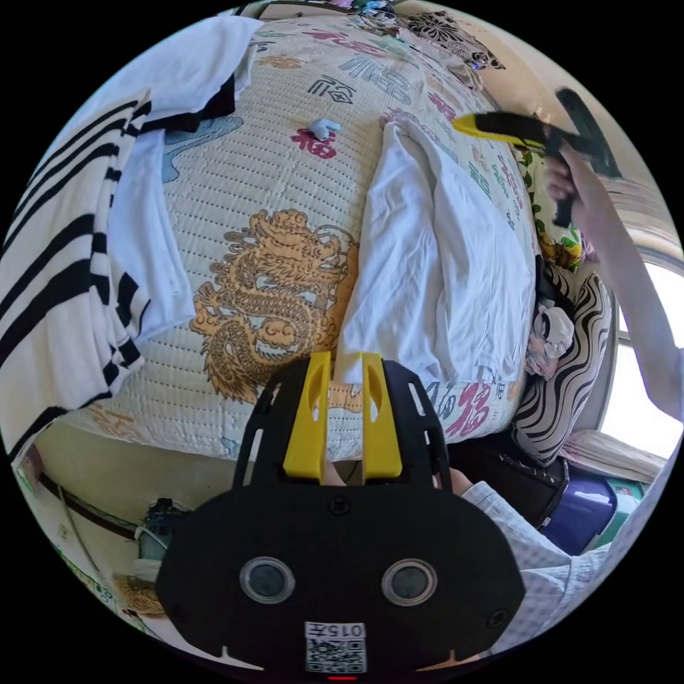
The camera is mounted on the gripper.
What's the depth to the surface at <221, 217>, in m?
I'd say 0.113 m.
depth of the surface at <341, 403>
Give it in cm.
I'd say 18.6 cm.
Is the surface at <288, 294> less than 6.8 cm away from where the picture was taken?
no
